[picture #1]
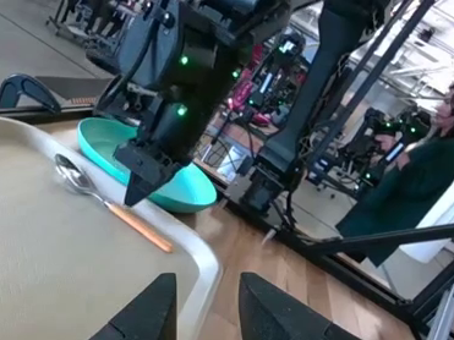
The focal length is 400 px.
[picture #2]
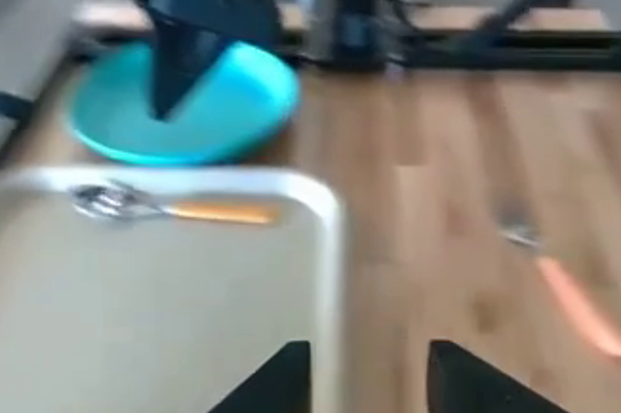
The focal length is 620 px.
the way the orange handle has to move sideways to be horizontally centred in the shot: left.
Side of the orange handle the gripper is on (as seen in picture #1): right
